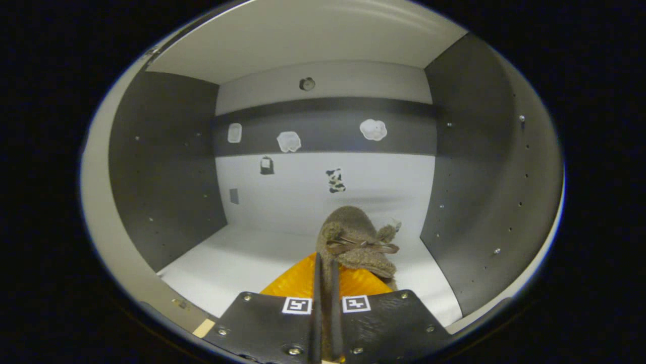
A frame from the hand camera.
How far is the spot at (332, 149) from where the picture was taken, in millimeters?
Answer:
305 mm
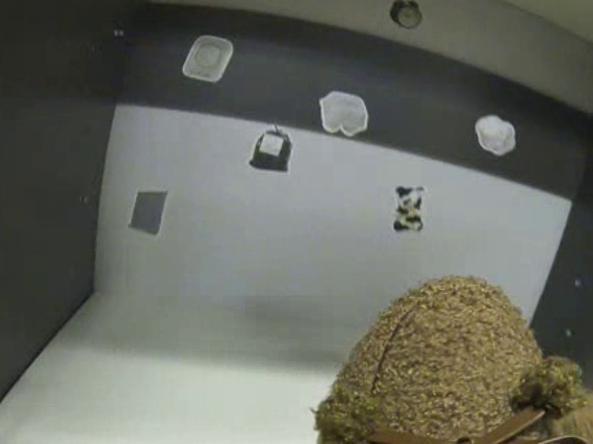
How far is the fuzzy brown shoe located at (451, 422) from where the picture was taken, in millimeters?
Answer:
109 mm
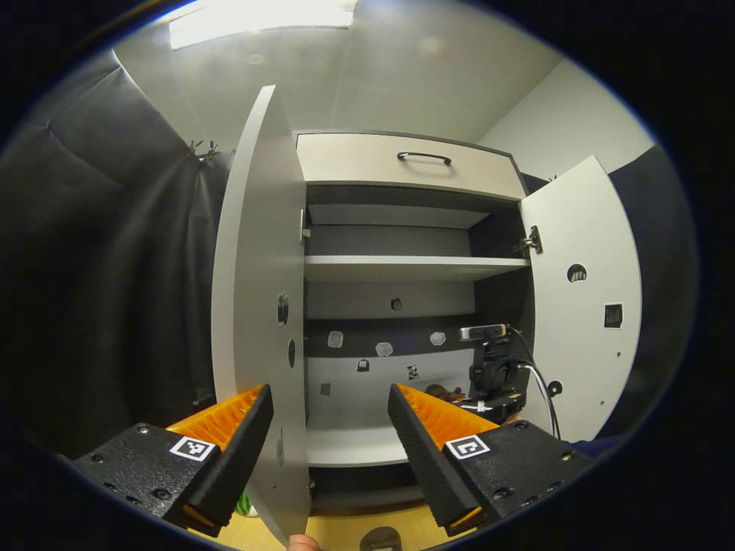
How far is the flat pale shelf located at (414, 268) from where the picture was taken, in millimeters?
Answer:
498 mm
